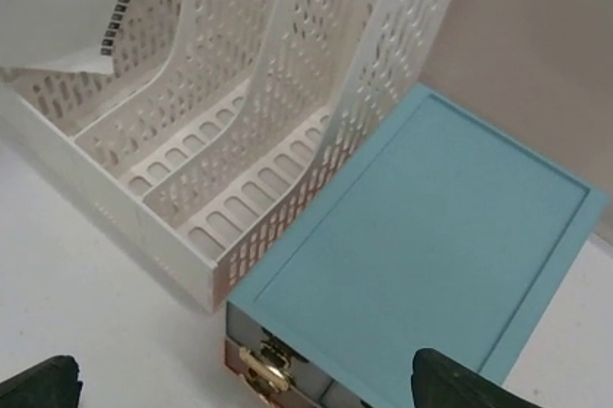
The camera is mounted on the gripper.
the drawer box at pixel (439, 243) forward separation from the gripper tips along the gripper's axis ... 18 cm
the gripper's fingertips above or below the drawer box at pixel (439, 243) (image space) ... below
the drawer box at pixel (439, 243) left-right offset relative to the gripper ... right: 12 cm
